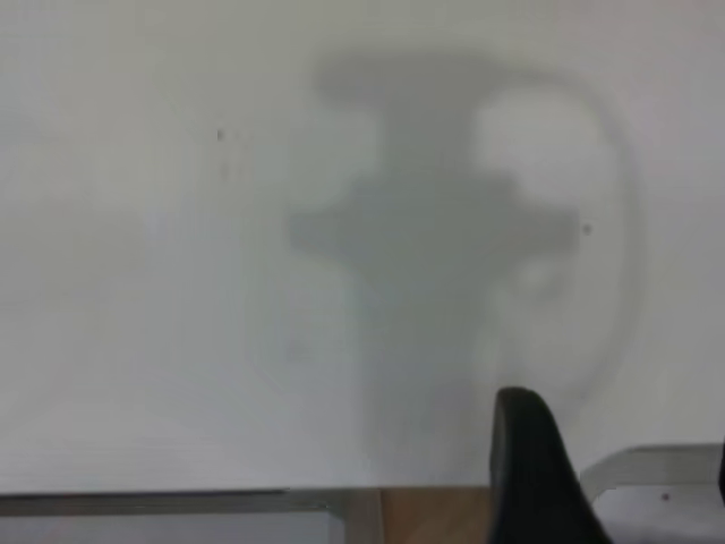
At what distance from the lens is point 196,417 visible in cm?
44.5

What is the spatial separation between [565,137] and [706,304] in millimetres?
124

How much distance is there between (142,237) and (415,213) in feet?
0.545

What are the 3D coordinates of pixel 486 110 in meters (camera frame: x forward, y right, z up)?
(0.385, 0.064, 0.094)

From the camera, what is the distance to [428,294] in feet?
1.349

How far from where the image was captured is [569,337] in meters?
0.408

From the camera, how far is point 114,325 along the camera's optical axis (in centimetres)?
43.8

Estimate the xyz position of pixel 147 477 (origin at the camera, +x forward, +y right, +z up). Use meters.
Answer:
(0.458, -0.146, -0.129)

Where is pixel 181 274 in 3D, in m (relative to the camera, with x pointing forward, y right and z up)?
(0.425, -0.115, 0.003)

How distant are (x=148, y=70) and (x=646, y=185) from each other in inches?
11.28

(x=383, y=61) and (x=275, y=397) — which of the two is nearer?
(x=383, y=61)

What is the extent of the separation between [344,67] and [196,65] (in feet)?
0.278

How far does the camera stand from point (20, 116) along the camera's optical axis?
0.414 meters

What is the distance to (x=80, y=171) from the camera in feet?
1.371

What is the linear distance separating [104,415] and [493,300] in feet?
0.850

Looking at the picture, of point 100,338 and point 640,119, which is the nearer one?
point 640,119

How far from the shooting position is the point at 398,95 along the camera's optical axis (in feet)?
1.273

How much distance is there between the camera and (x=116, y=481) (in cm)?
46.1

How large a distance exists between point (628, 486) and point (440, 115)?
24.9 cm

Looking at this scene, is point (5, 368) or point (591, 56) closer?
point (591, 56)

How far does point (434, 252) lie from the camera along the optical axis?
40.5cm
